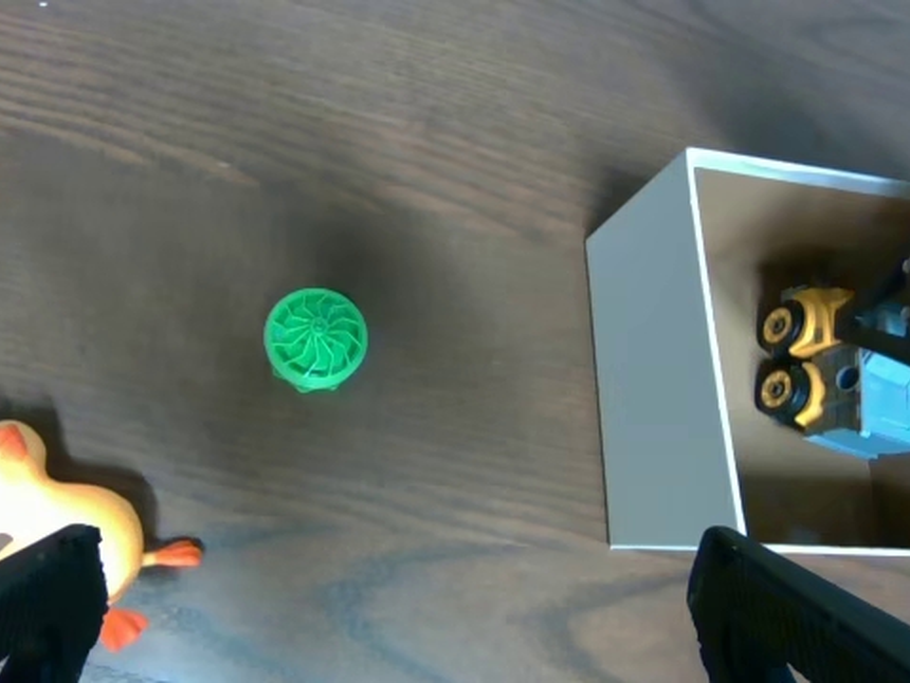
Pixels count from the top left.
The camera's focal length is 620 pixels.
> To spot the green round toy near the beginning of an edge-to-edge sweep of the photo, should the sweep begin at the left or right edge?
left
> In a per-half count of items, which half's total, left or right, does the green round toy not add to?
right
